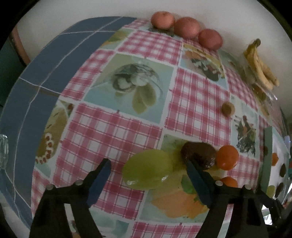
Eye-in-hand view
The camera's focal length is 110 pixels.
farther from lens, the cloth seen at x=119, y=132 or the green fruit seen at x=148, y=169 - The cloth
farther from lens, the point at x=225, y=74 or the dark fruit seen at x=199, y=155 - The point at x=225, y=74
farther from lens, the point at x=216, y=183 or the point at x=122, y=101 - The point at x=122, y=101
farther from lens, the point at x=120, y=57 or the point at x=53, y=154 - The point at x=120, y=57
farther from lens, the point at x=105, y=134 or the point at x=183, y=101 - The point at x=183, y=101
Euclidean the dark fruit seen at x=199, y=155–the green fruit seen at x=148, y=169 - 6 cm
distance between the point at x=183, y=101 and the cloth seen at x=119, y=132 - 10 cm
